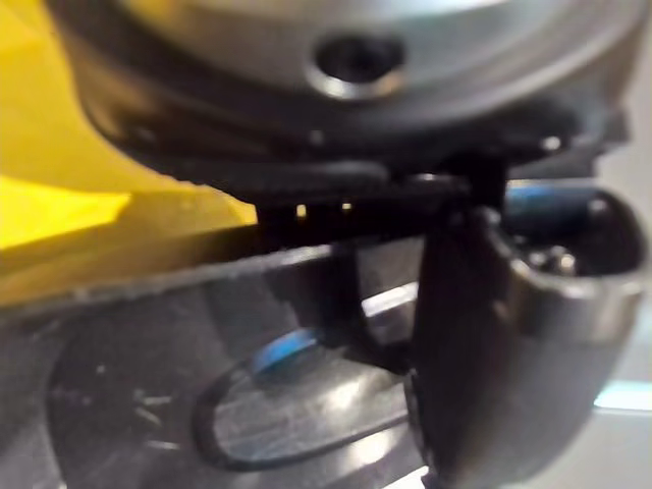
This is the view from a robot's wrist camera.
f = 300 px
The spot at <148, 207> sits 3.4 inches from the camera.
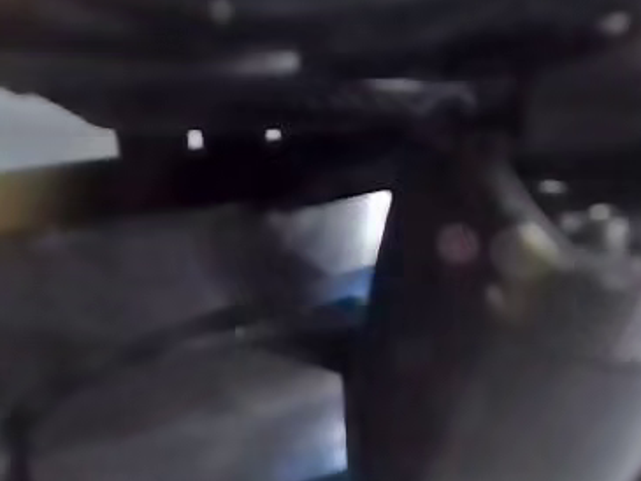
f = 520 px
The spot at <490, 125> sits 2.2 inches from the camera.
